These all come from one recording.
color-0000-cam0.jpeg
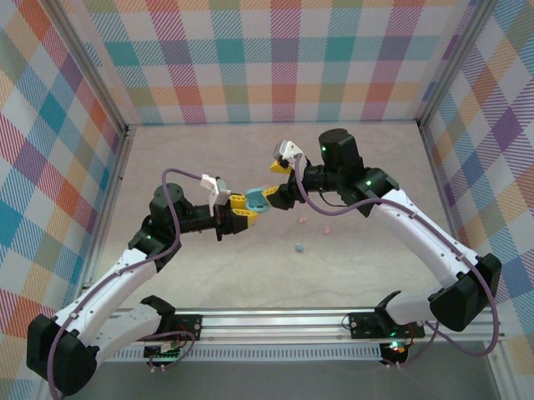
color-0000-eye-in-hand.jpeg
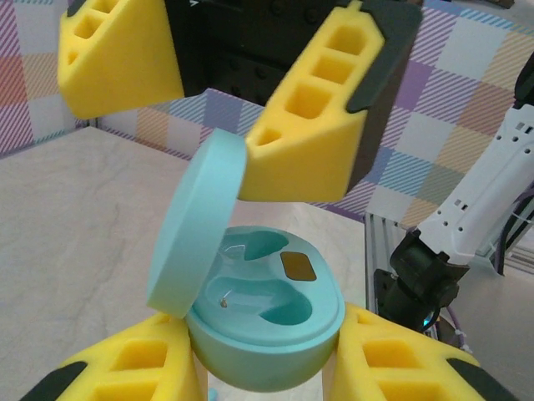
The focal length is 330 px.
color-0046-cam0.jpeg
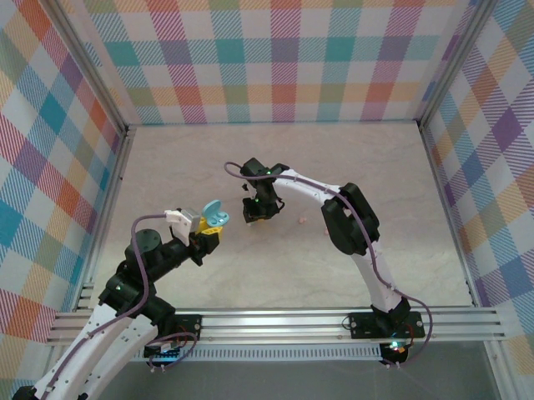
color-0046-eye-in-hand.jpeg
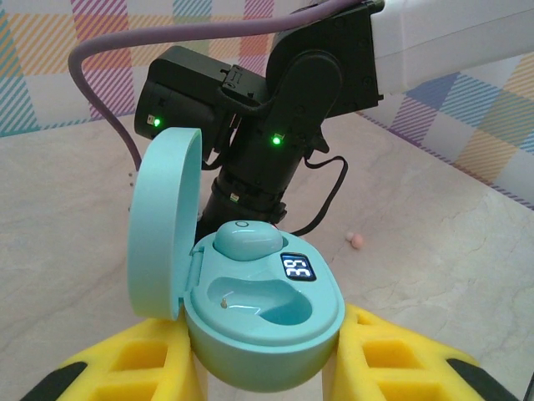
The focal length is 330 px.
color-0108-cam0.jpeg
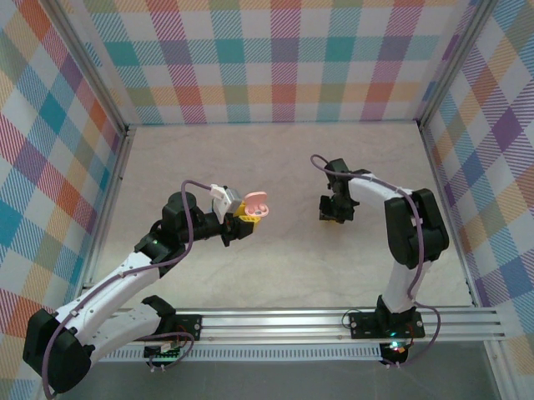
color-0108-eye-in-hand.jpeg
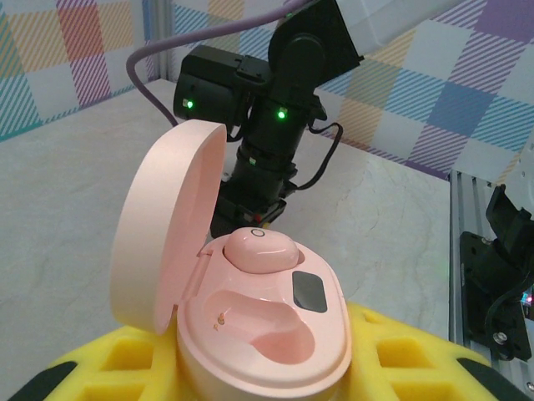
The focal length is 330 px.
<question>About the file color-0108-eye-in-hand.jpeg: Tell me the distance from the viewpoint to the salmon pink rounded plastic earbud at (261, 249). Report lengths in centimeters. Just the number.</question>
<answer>8.4</answer>
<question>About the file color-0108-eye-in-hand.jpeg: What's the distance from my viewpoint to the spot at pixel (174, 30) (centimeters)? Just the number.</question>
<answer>79.8</answer>
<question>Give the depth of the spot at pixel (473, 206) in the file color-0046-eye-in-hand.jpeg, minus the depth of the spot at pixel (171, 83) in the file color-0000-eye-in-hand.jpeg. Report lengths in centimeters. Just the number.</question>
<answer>44.3</answer>
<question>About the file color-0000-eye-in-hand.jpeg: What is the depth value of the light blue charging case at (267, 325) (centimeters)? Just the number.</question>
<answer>6.7</answer>
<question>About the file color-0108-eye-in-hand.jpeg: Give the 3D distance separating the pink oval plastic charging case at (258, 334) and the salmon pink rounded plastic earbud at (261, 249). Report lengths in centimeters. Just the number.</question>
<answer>2.2</answer>
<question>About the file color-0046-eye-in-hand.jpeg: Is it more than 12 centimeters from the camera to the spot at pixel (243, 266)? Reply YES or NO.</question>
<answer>NO</answer>
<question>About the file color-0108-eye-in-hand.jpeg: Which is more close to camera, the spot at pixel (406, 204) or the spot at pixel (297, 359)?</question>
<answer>spot at pixel (297, 359)</answer>
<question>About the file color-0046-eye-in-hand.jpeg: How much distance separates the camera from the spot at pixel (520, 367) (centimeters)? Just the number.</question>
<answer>35.8</answer>
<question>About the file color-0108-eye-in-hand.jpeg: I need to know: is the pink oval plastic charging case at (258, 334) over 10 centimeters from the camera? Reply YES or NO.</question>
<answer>NO</answer>
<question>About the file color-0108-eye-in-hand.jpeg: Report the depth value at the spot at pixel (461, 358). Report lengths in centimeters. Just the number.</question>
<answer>6.0</answer>
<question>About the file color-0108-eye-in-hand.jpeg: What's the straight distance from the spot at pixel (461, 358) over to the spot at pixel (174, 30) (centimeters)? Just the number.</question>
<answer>89.9</answer>
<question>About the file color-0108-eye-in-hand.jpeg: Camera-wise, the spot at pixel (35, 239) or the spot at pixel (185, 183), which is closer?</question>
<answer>spot at pixel (185, 183)</answer>
